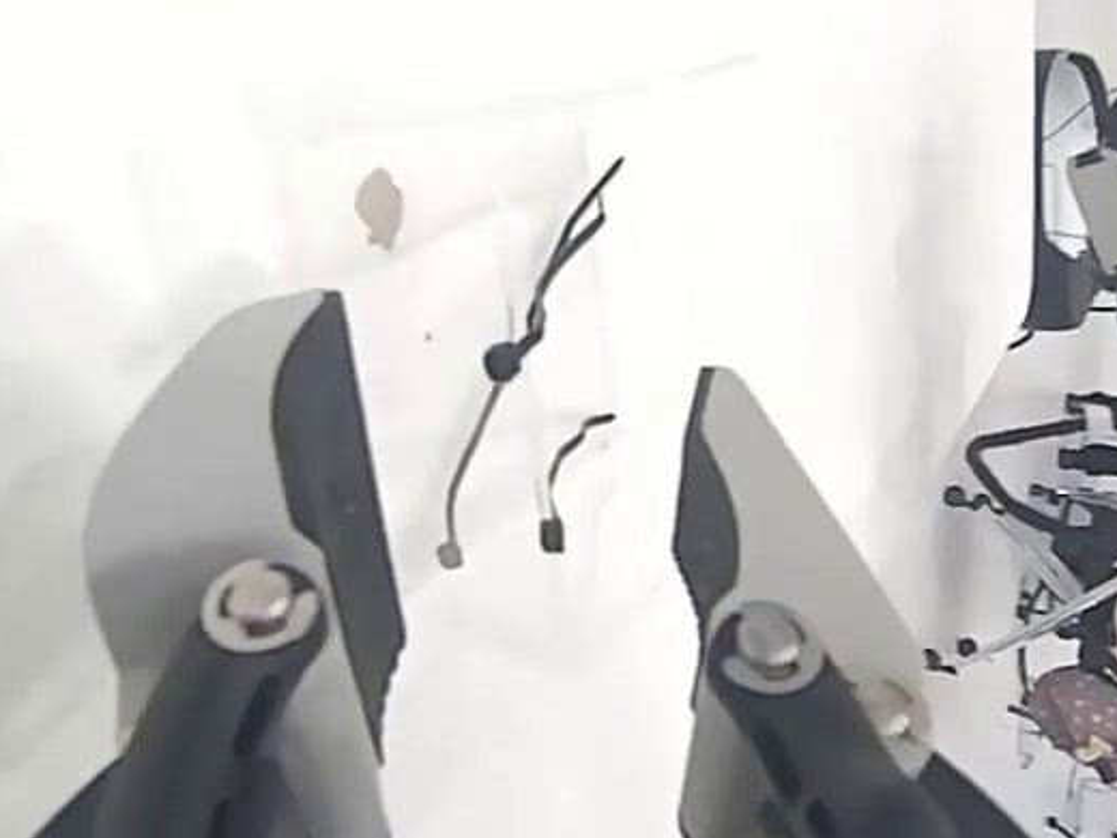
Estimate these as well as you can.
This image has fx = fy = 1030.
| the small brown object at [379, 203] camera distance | 7 inches |
